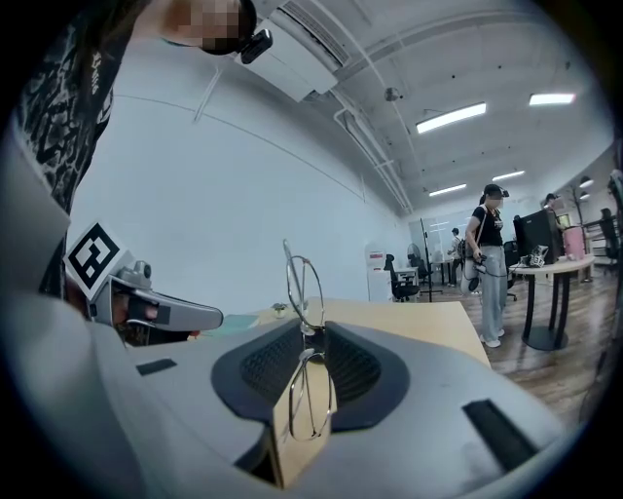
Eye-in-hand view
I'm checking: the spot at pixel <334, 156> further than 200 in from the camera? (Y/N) N
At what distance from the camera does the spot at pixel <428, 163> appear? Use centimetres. I'd say 320.4 cm.
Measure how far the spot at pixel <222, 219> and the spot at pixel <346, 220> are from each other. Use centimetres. approx 157.0 cm
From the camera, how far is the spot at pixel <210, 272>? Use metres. I'd say 0.739 m.
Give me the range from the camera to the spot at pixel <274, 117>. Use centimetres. Roughly 129.7 cm.
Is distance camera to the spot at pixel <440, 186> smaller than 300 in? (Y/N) Y
